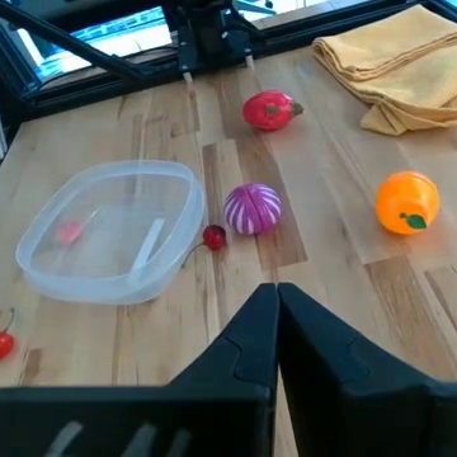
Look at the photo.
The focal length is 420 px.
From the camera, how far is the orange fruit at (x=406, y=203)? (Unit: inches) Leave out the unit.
13.9
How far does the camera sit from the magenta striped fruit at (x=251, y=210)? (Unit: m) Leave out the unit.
0.399
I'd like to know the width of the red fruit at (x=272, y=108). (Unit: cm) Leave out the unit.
5.9
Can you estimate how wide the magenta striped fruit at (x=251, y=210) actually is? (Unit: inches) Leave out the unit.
2.2
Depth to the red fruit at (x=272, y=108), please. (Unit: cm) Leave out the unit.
51.8
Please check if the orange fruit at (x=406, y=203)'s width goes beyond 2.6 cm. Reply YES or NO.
YES.
